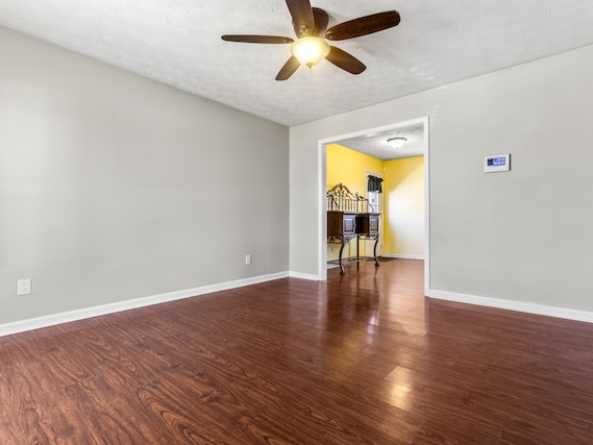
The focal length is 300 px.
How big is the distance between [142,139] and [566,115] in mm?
4152

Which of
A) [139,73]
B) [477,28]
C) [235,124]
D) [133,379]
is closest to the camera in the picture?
[133,379]

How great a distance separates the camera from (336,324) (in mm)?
2617

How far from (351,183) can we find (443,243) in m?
3.28

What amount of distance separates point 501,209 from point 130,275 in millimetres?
3883

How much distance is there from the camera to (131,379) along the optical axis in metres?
1.75

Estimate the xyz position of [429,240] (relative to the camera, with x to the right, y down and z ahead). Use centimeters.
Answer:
(157, 21, 351)

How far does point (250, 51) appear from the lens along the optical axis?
9.05ft

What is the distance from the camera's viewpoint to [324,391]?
1590 millimetres

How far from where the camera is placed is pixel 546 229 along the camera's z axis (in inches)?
110

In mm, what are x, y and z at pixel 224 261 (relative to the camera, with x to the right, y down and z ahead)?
(-947, 510, 4043)

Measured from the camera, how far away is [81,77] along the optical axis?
288 cm

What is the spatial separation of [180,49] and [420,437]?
3262 millimetres

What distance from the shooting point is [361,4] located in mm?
2160

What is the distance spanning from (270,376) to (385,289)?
257 centimetres

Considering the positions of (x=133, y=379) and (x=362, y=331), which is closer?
(x=133, y=379)

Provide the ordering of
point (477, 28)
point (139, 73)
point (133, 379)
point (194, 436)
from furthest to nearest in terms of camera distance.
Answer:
point (139, 73) > point (477, 28) > point (133, 379) > point (194, 436)

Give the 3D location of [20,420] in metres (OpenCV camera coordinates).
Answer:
(-1.24, 0.89, 1.40)

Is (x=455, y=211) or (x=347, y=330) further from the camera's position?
(x=455, y=211)

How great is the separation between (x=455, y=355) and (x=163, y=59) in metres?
3.50

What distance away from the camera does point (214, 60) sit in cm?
294

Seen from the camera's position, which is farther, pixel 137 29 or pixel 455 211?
pixel 455 211

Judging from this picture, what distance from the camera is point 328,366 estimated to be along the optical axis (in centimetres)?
186
